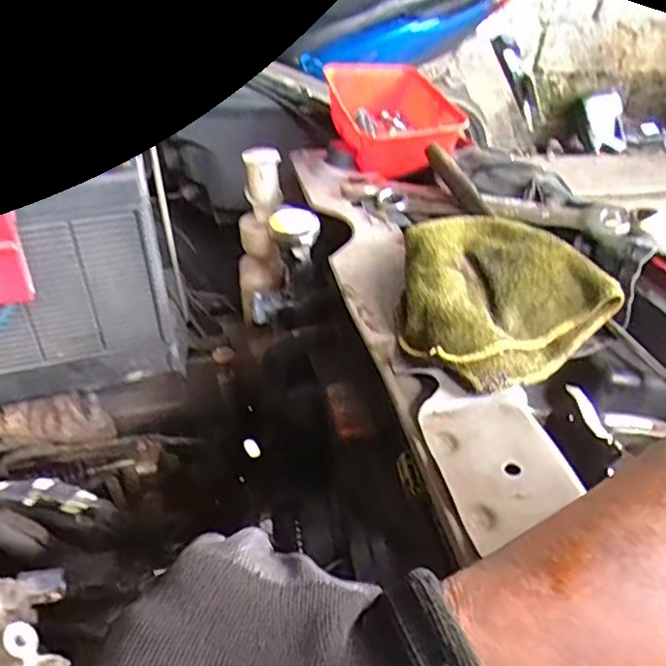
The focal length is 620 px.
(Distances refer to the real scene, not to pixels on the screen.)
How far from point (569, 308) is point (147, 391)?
1.998ft

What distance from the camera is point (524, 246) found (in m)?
0.405

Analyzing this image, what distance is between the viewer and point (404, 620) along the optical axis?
0.156 metres

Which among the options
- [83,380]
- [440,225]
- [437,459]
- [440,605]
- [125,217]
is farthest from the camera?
[83,380]

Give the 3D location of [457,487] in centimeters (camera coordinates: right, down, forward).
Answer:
(5.8, 7.3, 29.2)

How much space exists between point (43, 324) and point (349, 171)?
0.314m

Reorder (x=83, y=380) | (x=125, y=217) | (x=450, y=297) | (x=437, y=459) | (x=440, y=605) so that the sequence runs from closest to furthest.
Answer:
1. (x=440, y=605)
2. (x=437, y=459)
3. (x=450, y=297)
4. (x=125, y=217)
5. (x=83, y=380)

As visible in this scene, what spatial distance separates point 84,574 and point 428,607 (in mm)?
405

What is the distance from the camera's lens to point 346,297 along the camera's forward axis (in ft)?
1.436

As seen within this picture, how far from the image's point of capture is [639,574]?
15.9cm

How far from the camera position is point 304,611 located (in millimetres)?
160

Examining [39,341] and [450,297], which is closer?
[450,297]

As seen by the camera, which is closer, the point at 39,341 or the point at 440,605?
the point at 440,605

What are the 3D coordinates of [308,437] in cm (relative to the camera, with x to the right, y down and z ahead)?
(-2.1, 9.0, 53.4)

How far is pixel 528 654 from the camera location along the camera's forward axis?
0.150 meters

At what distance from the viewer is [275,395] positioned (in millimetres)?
548

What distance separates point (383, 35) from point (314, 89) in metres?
1.249

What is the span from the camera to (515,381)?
1.133 ft

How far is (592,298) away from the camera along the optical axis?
1.231 ft

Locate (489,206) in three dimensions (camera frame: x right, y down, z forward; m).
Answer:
(0.124, -0.100, 0.492)

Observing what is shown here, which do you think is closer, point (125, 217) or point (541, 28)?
point (125, 217)

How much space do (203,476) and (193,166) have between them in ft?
1.316

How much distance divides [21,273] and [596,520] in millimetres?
408
